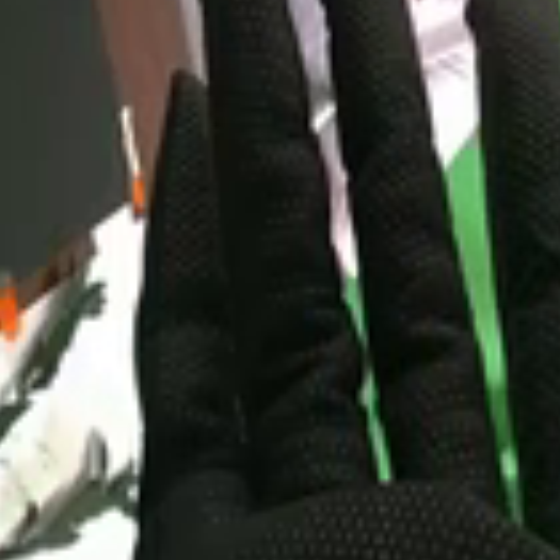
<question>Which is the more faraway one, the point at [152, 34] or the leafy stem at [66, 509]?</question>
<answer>the point at [152, 34]</answer>
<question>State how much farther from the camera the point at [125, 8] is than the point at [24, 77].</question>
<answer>0.108 m</answer>
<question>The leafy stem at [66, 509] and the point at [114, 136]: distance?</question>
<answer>0.140 m</answer>
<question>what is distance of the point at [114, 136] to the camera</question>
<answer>0.388 m</answer>
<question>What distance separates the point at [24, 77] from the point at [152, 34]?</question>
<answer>0.154 m</answer>
